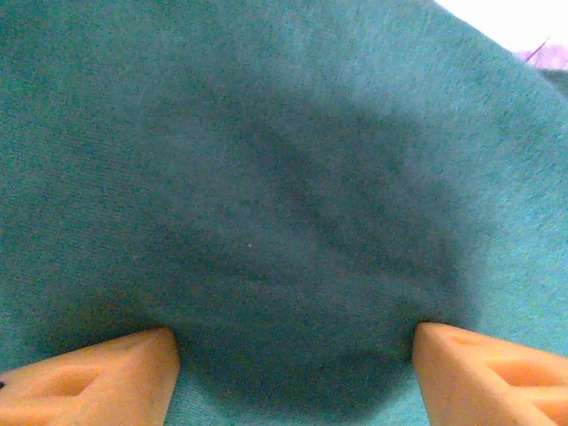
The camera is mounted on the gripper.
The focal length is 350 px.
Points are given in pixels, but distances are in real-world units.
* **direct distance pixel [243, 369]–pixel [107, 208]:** 6 centimeters
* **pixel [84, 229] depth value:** 8 centimeters
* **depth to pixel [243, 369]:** 9 centimeters
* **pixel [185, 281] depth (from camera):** 9 centimeters
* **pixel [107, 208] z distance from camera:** 8 centimeters
